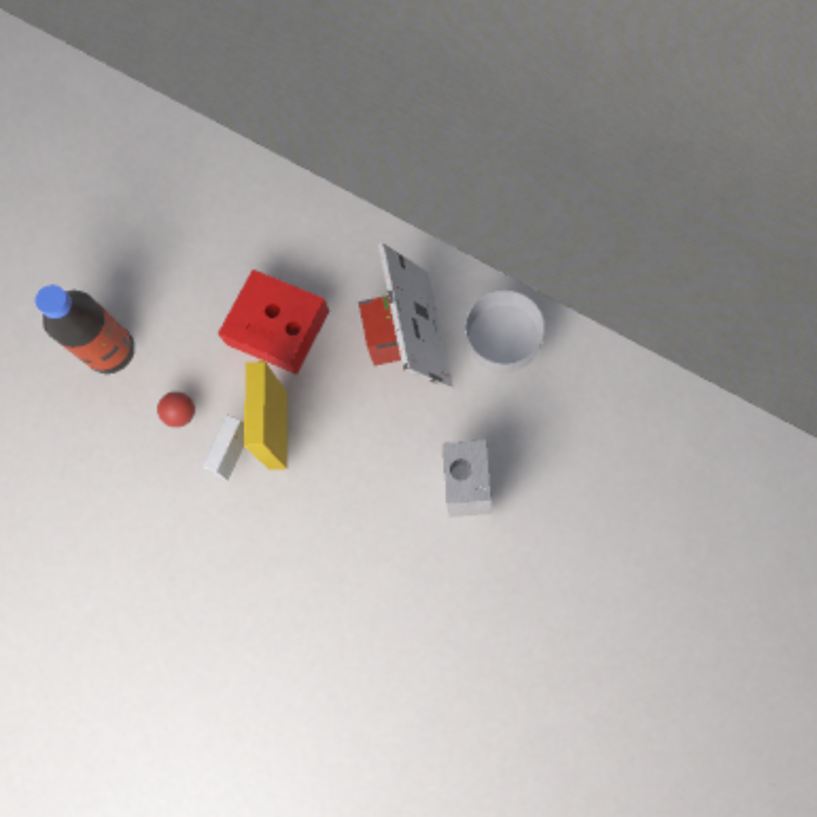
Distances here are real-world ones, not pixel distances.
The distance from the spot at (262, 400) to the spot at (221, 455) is 93 millimetres.
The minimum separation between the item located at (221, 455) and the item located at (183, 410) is 44 millimetres.
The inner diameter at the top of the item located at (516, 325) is 84 millimetres.
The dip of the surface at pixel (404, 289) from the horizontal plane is 65 deg.
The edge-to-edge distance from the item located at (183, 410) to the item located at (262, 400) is 78 millimetres.
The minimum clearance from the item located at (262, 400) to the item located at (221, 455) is 20 millimetres.
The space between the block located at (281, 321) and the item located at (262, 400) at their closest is 23 millimetres.
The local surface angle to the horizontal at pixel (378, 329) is 0 deg.
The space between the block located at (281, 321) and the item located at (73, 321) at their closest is 104 millimetres.
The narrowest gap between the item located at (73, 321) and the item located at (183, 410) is 68 millimetres.
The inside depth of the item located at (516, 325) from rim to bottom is 33 millimetres.
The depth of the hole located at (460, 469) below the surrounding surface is 28 millimetres.
